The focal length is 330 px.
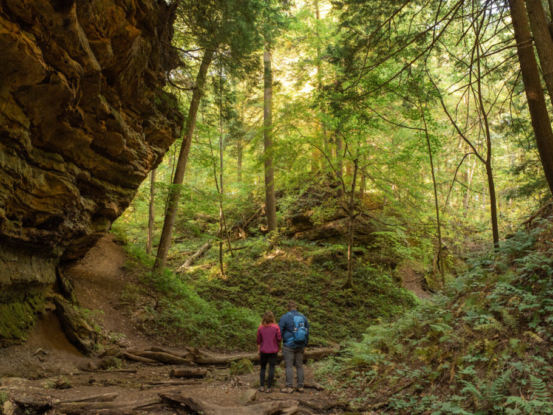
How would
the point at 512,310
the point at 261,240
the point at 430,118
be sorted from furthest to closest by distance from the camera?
the point at 261,240
the point at 430,118
the point at 512,310

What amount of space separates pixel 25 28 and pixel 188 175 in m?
20.0

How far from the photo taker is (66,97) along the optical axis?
705cm

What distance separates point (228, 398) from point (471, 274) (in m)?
5.51

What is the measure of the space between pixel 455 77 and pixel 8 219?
15.2m

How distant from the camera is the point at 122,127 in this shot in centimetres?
942

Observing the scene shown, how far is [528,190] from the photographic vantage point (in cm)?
1169

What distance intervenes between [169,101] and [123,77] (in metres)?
2.90

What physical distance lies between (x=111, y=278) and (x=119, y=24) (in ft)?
28.6

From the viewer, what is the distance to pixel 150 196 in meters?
16.8

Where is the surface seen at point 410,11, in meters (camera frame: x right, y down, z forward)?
(5.39, -7.91, 13.42)

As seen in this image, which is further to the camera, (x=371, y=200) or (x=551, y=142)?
(x=371, y=200)

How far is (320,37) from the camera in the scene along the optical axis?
19.4 m

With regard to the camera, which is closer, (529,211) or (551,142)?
(551,142)

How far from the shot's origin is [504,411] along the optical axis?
3.64 metres

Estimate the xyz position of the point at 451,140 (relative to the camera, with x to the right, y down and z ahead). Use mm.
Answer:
(5923, -2253, 11228)

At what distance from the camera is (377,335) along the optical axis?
807cm

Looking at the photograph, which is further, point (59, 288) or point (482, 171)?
point (482, 171)

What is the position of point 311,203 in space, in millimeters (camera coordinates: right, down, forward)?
(2017, -212, 19290)

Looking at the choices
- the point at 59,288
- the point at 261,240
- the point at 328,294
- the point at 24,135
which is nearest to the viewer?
the point at 24,135

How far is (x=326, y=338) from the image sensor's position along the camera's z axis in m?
12.5

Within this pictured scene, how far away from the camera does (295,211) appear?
781 inches

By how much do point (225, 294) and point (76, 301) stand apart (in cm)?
660
